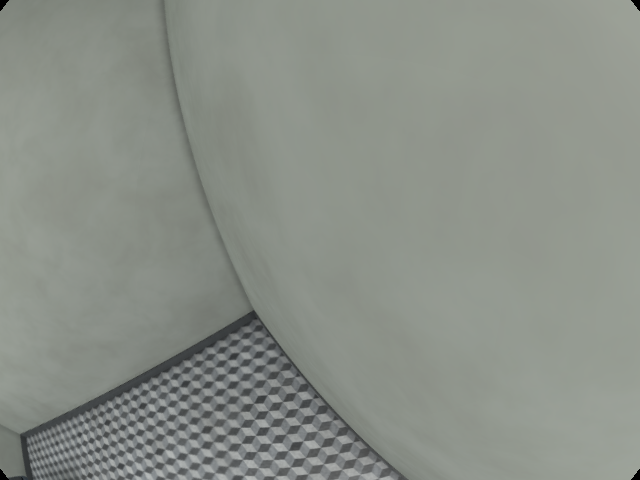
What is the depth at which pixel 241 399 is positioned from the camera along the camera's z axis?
44.35 inches

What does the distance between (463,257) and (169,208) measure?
1.044 meters

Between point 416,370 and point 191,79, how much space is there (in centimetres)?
70.6

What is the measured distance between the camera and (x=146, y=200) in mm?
774

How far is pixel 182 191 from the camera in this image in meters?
0.867

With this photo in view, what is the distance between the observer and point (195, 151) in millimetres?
737

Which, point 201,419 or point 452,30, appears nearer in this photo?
point 452,30

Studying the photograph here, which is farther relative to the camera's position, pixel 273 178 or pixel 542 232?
pixel 273 178

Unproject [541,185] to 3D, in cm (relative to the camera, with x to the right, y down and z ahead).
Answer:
(9.6, -2.4, 6.9)

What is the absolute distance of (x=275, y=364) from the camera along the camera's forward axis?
4.295 feet

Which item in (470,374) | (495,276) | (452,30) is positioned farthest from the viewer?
(470,374)

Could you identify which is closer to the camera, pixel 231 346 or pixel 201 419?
pixel 201 419

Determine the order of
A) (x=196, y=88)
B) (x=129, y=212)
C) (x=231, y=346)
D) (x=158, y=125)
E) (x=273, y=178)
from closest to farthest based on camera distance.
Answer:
(x=273, y=178) < (x=196, y=88) < (x=158, y=125) < (x=129, y=212) < (x=231, y=346)

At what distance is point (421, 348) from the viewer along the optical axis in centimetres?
19.5

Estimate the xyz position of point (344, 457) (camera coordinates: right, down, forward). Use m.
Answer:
(0.127, 1.130, 0.860)

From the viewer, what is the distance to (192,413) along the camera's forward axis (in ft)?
3.352

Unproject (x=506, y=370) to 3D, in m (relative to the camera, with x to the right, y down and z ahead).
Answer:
(0.137, 0.096, 0.117)

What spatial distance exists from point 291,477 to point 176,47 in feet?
6.040

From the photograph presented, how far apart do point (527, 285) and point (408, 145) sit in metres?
0.103

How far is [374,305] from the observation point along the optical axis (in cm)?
23.1

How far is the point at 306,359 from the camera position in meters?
0.775

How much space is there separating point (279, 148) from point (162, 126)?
2.538ft
